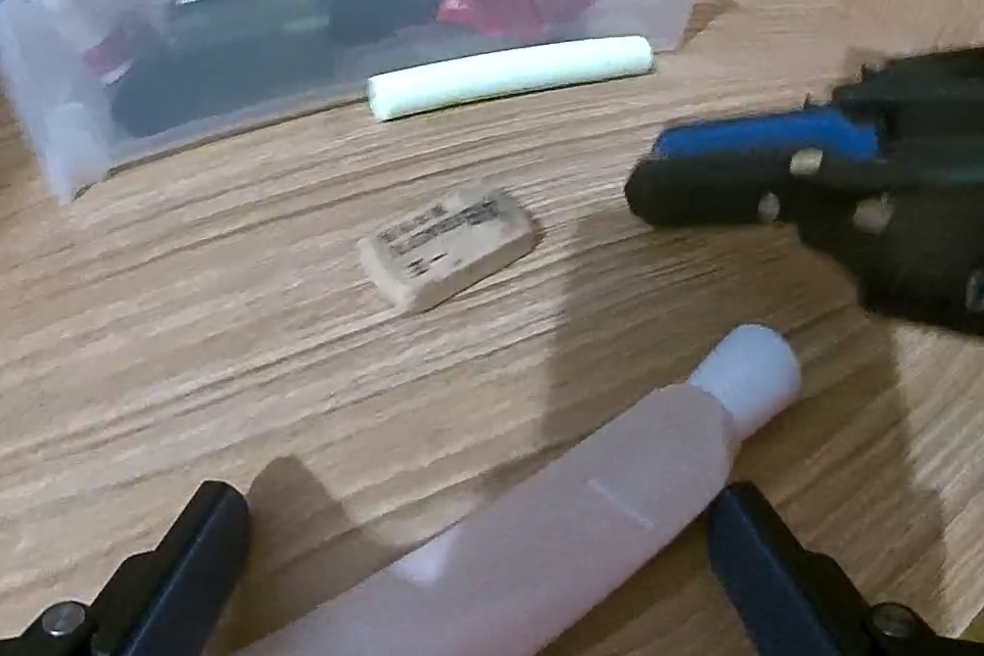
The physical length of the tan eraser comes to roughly 4.4 centimeters.
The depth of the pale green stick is 20.6 centimeters.
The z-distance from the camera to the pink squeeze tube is 10.4 centimeters.
